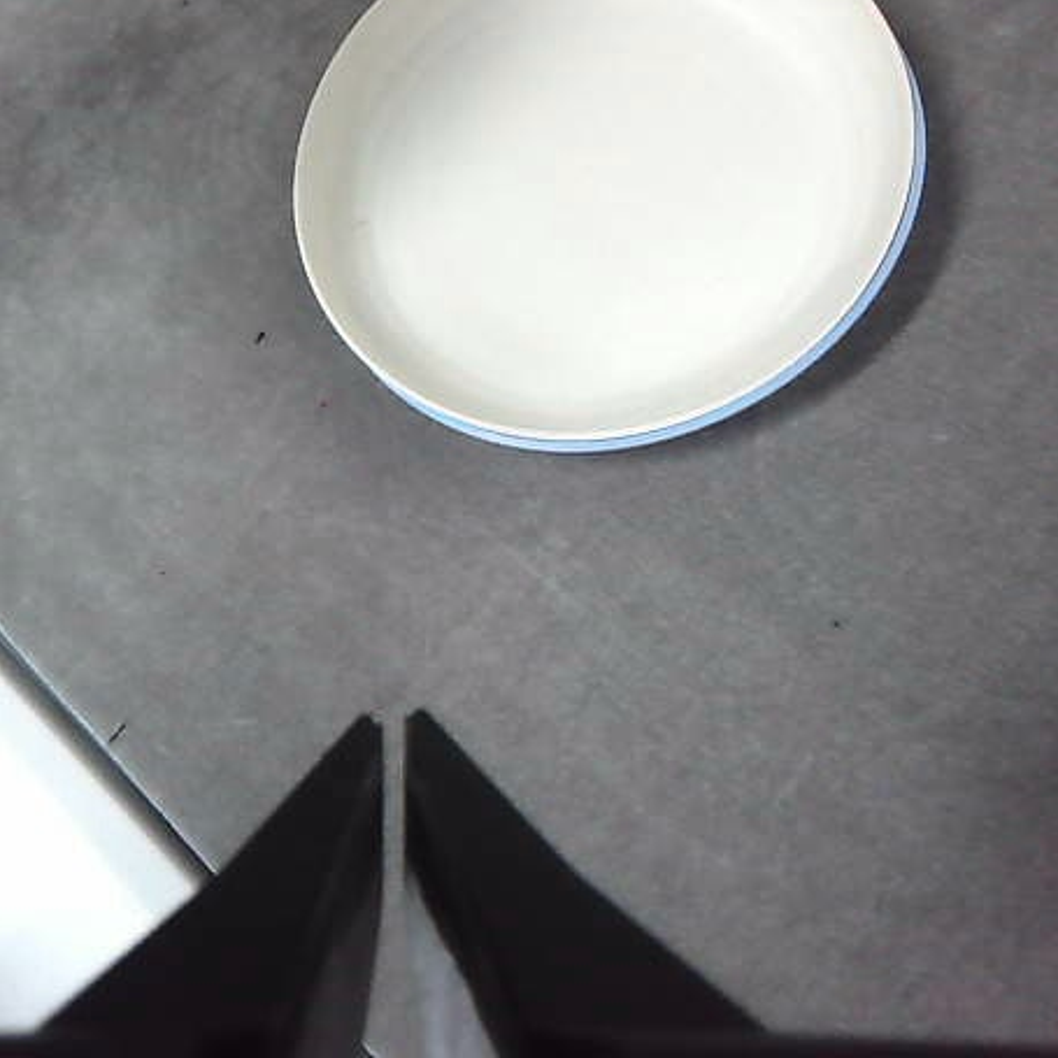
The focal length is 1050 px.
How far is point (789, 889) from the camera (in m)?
0.292
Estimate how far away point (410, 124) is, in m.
0.405
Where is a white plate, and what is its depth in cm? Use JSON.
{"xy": [610, 175], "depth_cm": 37.4}
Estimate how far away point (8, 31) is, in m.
0.509
